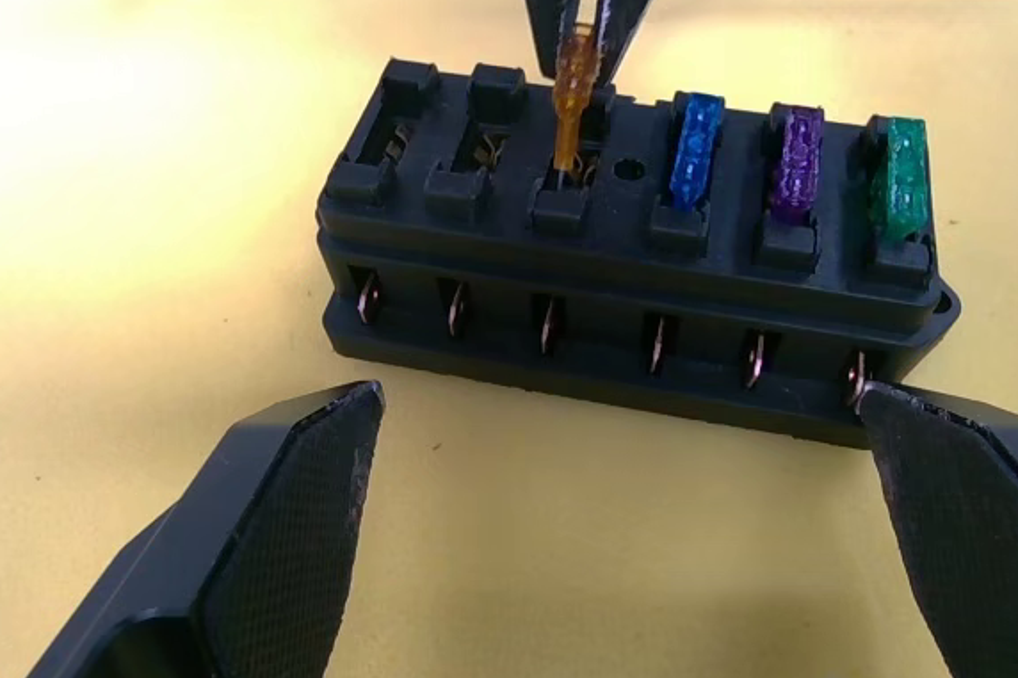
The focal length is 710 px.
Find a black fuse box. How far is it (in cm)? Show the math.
Position in the image: (479, 269)
Edge pixels: (327, 186), (956, 298)
Size in the image = sqrt((956 - 327)^2 + (298 - 186)^2) = 639 px
Physical size ≈ 10.0 cm
Distance = focal length * physical size / size in the image = 710 * 10.0 / 639 = 11.1 cm
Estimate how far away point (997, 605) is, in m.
0.070
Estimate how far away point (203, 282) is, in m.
0.134
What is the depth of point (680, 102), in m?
0.112
